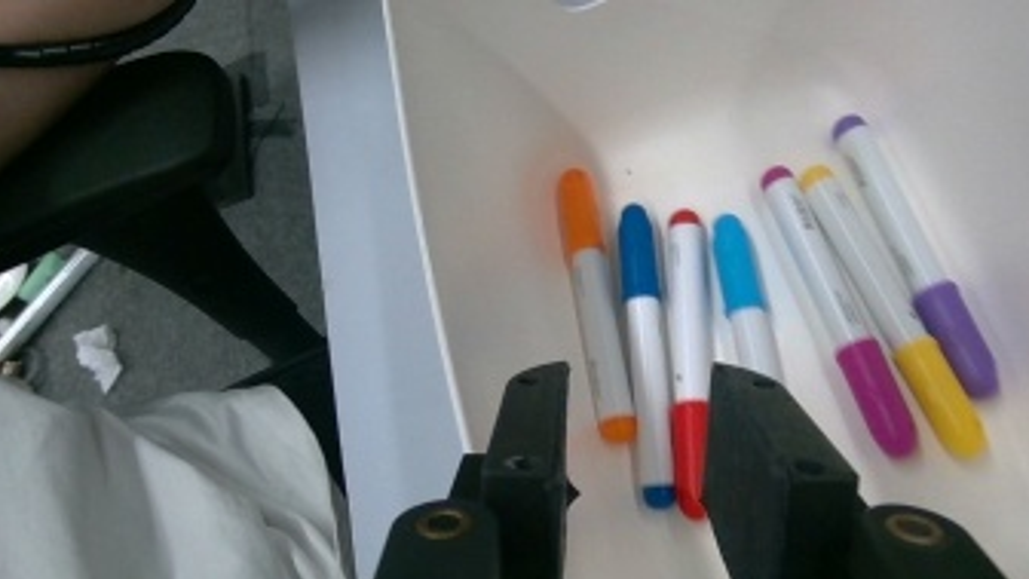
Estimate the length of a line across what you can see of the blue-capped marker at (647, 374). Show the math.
Real span ≈ 13.2 cm
Endpoints: (635, 206), (658, 505)
Span in pixels = √((658 − 635)² + (505 − 206)²) = 300 px
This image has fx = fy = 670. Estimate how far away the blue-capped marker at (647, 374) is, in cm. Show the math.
Distance from the camera = focal length × real span / span in pixels = 670 × 13.2 / 300 = 29.5 cm
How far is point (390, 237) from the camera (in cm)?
35.2
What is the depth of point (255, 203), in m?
1.283
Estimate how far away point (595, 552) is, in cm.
22.8
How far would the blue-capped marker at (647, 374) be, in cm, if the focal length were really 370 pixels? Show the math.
Distance from the camera = focal length × real span / span in pixels = 370 × 13.2 / 300 = 16.3 cm
